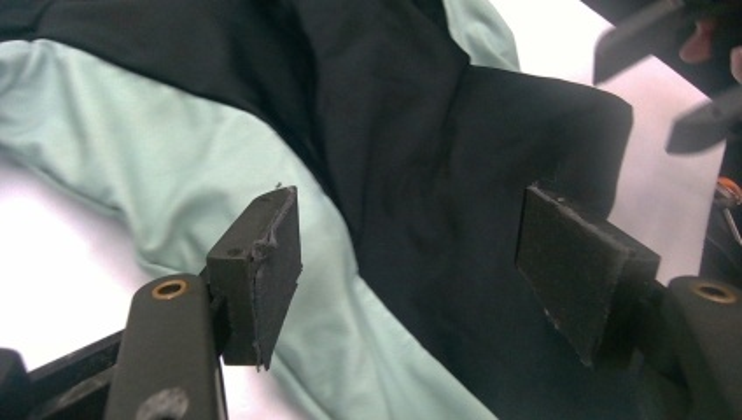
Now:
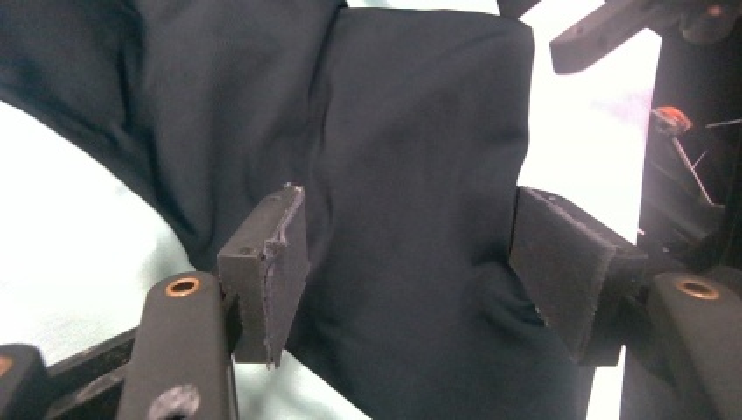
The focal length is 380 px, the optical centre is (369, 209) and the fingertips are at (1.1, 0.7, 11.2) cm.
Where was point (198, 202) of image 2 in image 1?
[353, 207]
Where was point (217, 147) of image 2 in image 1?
[368, 166]
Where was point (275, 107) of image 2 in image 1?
[413, 141]
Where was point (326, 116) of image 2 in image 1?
[450, 153]
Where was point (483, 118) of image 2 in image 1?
[582, 179]
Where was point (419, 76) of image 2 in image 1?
[530, 133]
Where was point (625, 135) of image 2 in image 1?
[692, 206]
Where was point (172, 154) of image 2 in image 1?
[337, 166]
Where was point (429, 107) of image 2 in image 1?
[538, 161]
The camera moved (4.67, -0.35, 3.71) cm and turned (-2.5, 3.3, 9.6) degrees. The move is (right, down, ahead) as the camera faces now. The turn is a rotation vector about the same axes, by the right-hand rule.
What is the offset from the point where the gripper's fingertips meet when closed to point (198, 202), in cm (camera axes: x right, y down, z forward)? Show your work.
In image 1: (353, 207)
Lens distortion: small
With the camera's turn undone = (353, 207) rotated by (2.5, -3.3, -9.6) degrees = (330, 195)
Disparity in x = 330 - 198 = 132 px
Pixels from centre = 330 - 369 = -39 px
Depth = (focal length · move right - pixels from centre · move ahead) / disparity = (380 · 4.67 - (-39) · 3.71) / 132 = (1774.6 - (-144.69)) / 132 = 1919.29 / 132 = 14.5 cm
Right of the camera = (x - centre x) · depth / focal length = (198 - 369) · 14.5 / 380 = -6.5 cm
Down from the camera = (y - centre y) · depth / focal length = (202 - 209) · 14.5 / 380 = -0.3 cm
From the fingertips = (right, down, depth) - fingertips = (-6.5, -0.3, 14.5) - (1.1, 0.7, 11.2) = (-7.6, -1.0, 3.3) cm
Would closing now pinch that exact spot? no
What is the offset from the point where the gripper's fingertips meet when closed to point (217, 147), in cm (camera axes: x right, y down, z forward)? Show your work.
In image 1: (368, 166)
Lens distortion: small
With the camera's turn undone = (368, 166) rotated by (2.5, -3.3, -9.6) degrees = (337, 152)
Disparity in x = 337 - 217 = 120 px
Pixels from centre = 337 - 369 = -32 px
Depth = (focal length · move right - pixels from centre · move ahead) / disparity = (380 · 4.67 - (-32) · 3.71) / 120 = (1774.6 - (-118.72)) / 120 = 1893.32 / 120 = 15.8 cm
Right of the camera = (x - centre x) · depth / focal length = (217 - 369) · 15.8 / 380 = -6.3 cm
Down from the camera = (y - centre y) · depth / focal length = (147 - 209) · 15.8 / 380 = -2.6 cm
From the fingertips = (right, down, depth) - fingertips = (-6.3, -2.6, 15.8) - (1.1, 0.7, 11.2) = (-7.4, -3.3, 4.6) cm
Would closing now pinch that exact spot? no
